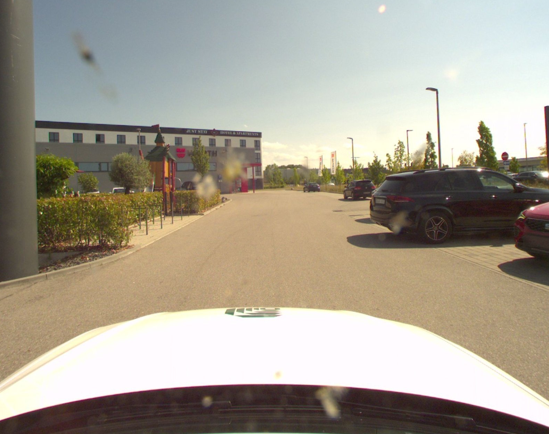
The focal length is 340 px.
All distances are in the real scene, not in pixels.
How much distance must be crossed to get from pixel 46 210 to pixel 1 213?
1.85 metres

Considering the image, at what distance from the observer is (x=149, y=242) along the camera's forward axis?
8.40 meters

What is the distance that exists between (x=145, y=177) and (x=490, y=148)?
33.7m

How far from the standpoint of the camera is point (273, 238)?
30.0 ft

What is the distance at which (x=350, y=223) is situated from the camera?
12439 millimetres

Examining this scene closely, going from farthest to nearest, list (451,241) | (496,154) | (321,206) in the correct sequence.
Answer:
(496,154) > (321,206) > (451,241)

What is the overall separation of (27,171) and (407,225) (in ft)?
26.6

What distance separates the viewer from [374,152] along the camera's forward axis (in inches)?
1596

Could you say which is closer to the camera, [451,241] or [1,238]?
[1,238]

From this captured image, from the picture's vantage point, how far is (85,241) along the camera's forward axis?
714cm

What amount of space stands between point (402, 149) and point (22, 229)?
110 ft

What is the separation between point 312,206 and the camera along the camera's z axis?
20.7 metres

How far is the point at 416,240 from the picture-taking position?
8790 millimetres

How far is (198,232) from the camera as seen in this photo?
405 inches

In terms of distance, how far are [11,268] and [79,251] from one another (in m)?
1.48

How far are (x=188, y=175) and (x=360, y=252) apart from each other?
40.5 meters

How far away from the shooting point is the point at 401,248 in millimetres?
7738

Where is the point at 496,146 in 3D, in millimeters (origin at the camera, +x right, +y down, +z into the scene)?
(21422, -6873, 34134)

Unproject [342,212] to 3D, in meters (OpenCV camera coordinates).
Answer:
(3.18, -0.27, 16.54)

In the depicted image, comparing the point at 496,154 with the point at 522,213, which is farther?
the point at 496,154

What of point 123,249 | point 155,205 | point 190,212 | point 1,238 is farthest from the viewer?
point 190,212

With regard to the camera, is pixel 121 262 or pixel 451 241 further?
pixel 451 241

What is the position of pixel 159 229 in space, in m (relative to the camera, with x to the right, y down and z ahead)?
(-3.85, 0.40, 10.97)
